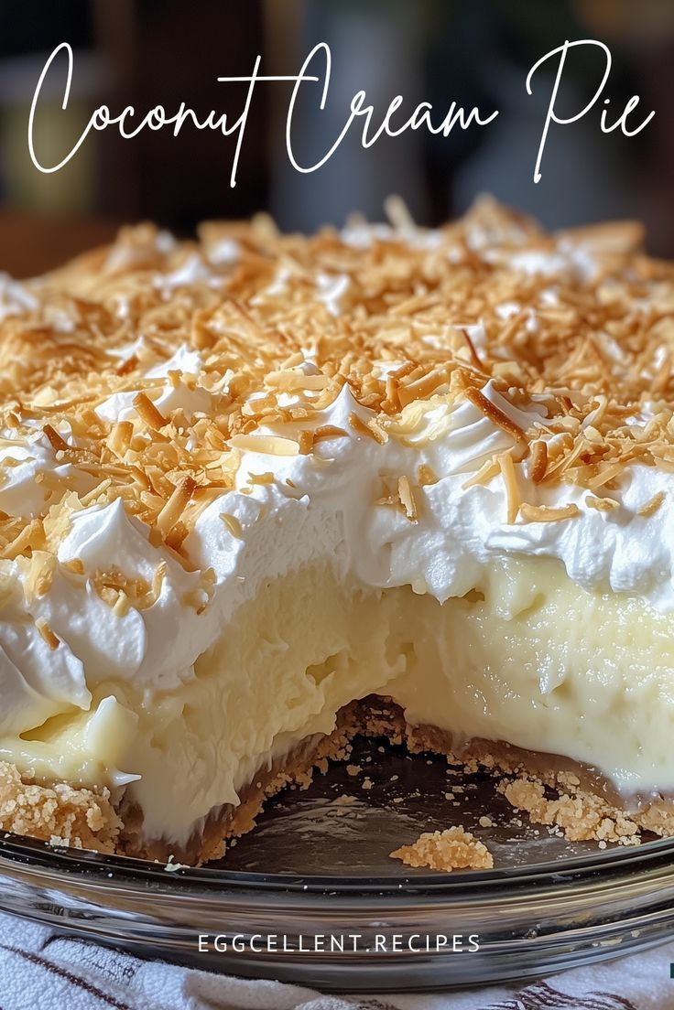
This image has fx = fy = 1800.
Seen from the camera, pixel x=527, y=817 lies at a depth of 377mm.
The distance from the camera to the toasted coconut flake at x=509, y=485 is 372mm.
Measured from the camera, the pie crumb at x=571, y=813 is 376mm away.
